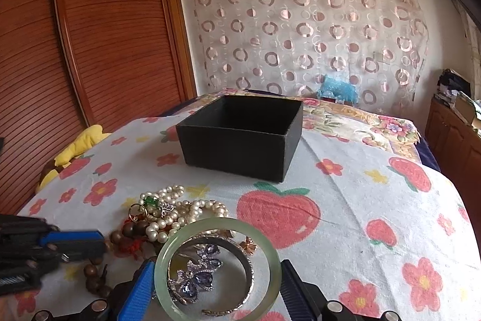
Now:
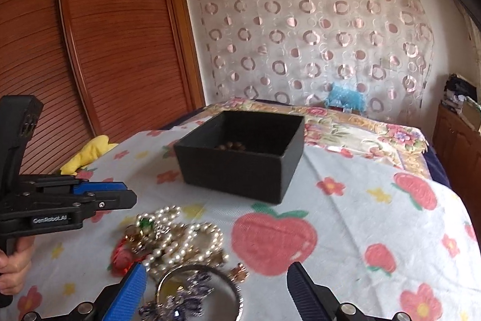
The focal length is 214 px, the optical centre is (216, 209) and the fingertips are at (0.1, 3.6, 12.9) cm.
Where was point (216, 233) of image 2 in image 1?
[221, 209]
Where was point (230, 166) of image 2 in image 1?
[233, 145]
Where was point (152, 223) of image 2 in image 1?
[157, 201]
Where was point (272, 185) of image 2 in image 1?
[276, 163]
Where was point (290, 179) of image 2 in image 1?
[290, 160]
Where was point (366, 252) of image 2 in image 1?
[367, 227]
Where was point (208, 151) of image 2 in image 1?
[211, 130]
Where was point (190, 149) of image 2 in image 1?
[194, 129]
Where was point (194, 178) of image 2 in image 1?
[196, 159]
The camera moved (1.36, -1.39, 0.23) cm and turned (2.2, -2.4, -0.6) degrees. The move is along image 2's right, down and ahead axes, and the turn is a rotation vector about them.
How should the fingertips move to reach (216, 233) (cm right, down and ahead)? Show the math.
Same point in image 1: (221, 209)
Lens distortion: small
With the camera's turn undone = (221, 209) rotated by (-2.2, 2.4, 0.6) degrees = (230, 217)
Parallax in y = 217 - 233 = -16 px
Pixels from centre = 217 - 209 = 8 px
Depth = (focal length × move down - pixels from centre × move ahead) / parallax = (214 × (-1.39) - 8 × 0.23) / (-16) = (-297.46 - 1.84) / (-16) = -299.3 / (-16) = 18.7 cm
Right of the camera = (x - centre x) × depth / focal length = (216 - 216) × 18.7 / 214 = 0.0 cm
Down from the camera = (y - centre y) × depth / focal length = (233 - 209) × 18.7 / 214 = 2.1 cm
From the fingertips = (right, down, depth) - fingertips = (0.0, 2.1, 18.7) - (0.1, 3.6, 12.9) = (-0.1, -1.5, 5.8) cm
Between the fingers? no
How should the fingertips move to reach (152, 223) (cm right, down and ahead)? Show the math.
Same point in image 1: (157, 201)
Lens distortion: small
With the camera's turn undone = (157, 201) rotated by (-2.2, 2.4, 0.6) degrees = (167, 209)
Parallax in x = 167 - 152 = 15 px
Pixels from centre = 167 - 216 = -49 px
Depth = (focal length × move right - pixels from centre × move ahead) / parallax = (214 × 1.36 - (-49) × 0.23) / 15 = (291.04 - (-11.27)) / 15 = 302.31 / 15 = 20.2 cm
Right of the camera ≈ -6.2 cm
Down from the camera ≈ 1.3 cm
From the fingertips = (right, down, depth) - fingertips = (-6.2, 1.3, 20.2) - (0.1, 3.6, 12.9) = (-6.3, -2.3, 7.3) cm
Between the fingers? no
